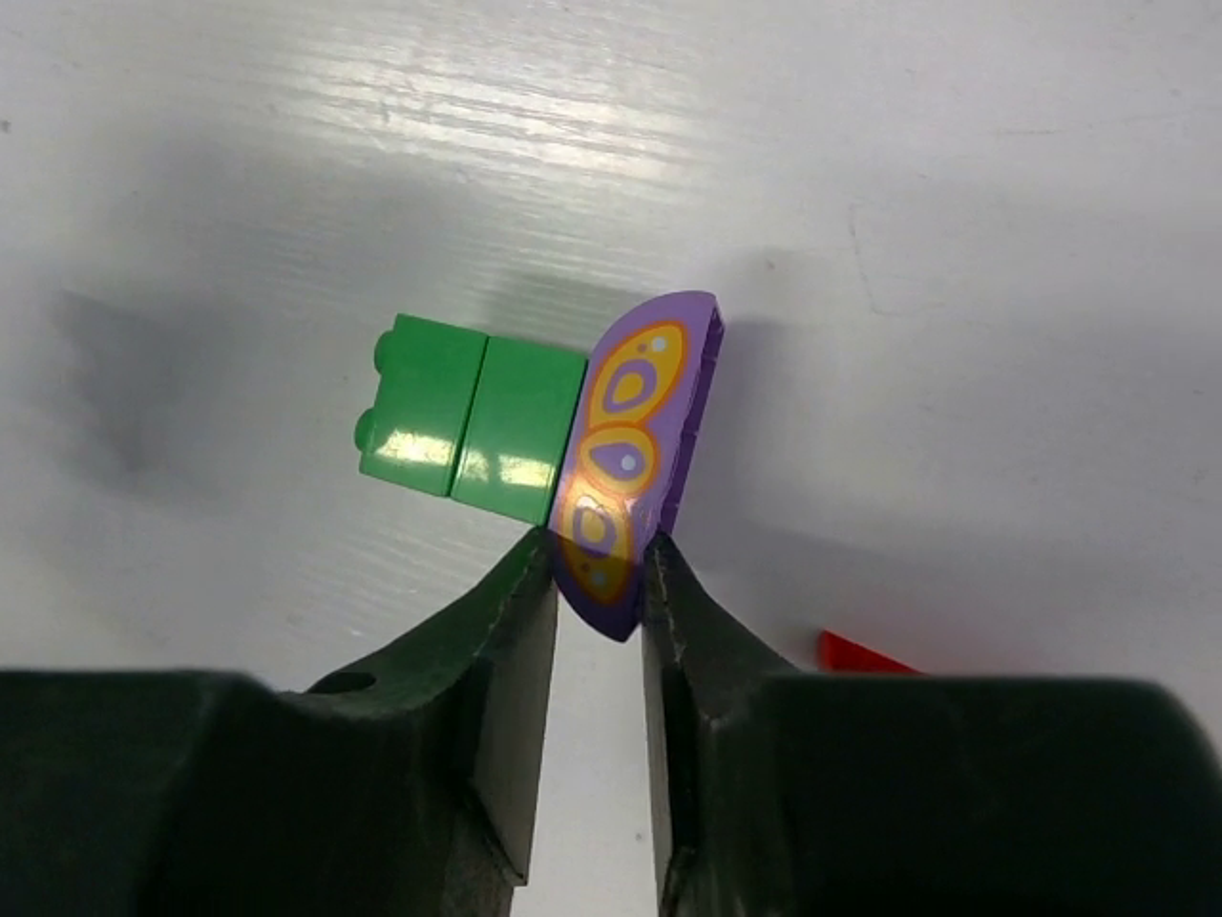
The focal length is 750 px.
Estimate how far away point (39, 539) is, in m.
0.219
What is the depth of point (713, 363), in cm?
14.7
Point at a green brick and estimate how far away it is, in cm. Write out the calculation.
Position in the image: (527, 390)
Endpoints: (497, 513), (539, 344)
Span in pixels = sqrt((539 - 497)^2 + (513 - 344)^2) = 174 px
Physical span ≈ 3.3 cm
Distance = focal length * physical span / span in pixels = 750 * 3.3 / 174 = 14.2 cm
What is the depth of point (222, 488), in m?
0.200
